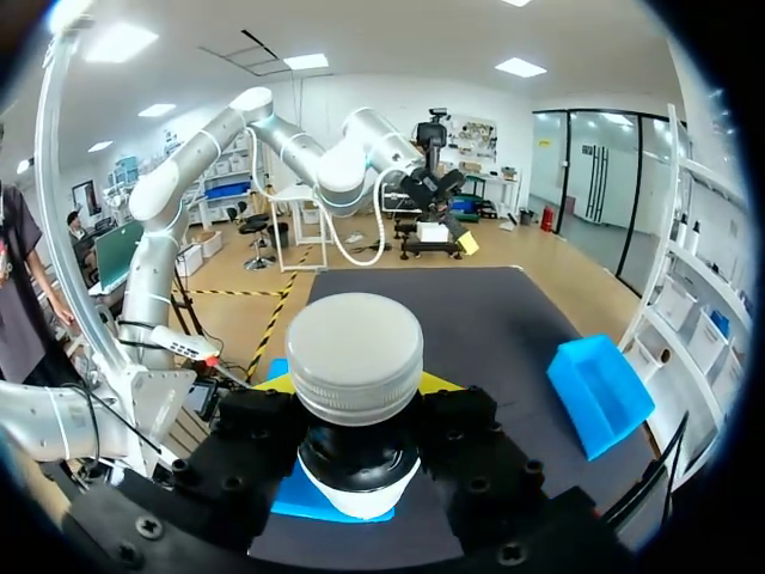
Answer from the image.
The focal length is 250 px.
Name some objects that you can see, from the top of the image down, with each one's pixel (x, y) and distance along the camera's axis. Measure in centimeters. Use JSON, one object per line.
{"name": "white storage bin", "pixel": [237, 162], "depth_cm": 346.5}
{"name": "blue plastic bin", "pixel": [227, 190], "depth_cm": 361.1}
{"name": "red fire extinguisher", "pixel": [548, 213], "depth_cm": 359.5}
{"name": "black stool", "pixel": [255, 224], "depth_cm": 244.3}
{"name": "white box", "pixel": [427, 232], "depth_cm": 257.8}
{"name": "white storage bin", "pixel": [214, 244], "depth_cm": 278.3}
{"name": "white storage bin", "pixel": [189, 261], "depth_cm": 228.9}

